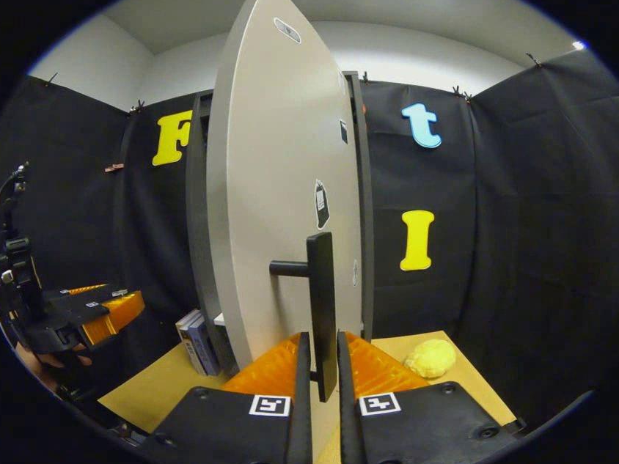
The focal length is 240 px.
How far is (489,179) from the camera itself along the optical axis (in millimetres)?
894

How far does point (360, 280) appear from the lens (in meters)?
0.443

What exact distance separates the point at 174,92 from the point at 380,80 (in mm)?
1193

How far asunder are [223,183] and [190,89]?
139.2 cm

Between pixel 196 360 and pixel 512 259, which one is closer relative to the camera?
pixel 196 360

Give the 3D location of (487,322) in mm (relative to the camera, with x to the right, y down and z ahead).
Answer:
(903, 541, 864)

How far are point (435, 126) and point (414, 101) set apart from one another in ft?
0.628

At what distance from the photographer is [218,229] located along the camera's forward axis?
11.3 cm

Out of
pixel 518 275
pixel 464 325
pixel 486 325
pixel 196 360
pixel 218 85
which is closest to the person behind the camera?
pixel 218 85

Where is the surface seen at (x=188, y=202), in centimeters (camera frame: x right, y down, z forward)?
(-25.6, -6.9, 44.9)

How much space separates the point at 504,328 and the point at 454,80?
1.633 m

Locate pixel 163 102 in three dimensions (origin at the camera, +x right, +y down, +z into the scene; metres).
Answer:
(-0.861, -0.843, 0.969)

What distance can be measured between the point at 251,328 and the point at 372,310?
0.407 m

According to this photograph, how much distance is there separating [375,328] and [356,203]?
0.997 metres

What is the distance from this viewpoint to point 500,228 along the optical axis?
0.837m

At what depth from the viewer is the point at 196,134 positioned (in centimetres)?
44.3

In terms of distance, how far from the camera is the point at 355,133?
429 millimetres

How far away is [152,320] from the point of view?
994 mm

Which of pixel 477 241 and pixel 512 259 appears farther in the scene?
pixel 477 241

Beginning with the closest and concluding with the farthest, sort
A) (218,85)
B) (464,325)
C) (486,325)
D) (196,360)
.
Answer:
(218,85) → (196,360) → (486,325) → (464,325)

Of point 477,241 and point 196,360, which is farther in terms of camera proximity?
point 477,241

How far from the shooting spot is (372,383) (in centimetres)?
7.6

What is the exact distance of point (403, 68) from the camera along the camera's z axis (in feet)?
3.242
